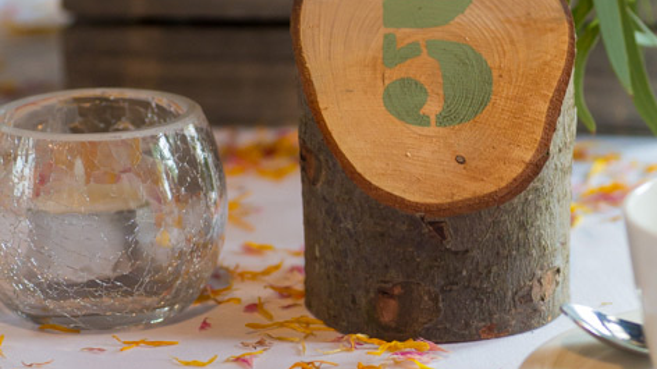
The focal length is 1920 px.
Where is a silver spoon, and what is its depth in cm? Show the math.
Position in the image: (608, 327)
Opposite edges: (563, 307), (646, 344)
Apparent size = sqrt((646 - 563)^2 + (344 - 307)^2) = 91 px
Actual size ≈ 2.8 cm
Depth = focal length * actual size / apparent size = 1920 * 2.8 / 91 = 59.1 cm
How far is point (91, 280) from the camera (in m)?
0.62
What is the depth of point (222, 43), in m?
0.86
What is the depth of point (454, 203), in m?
0.61
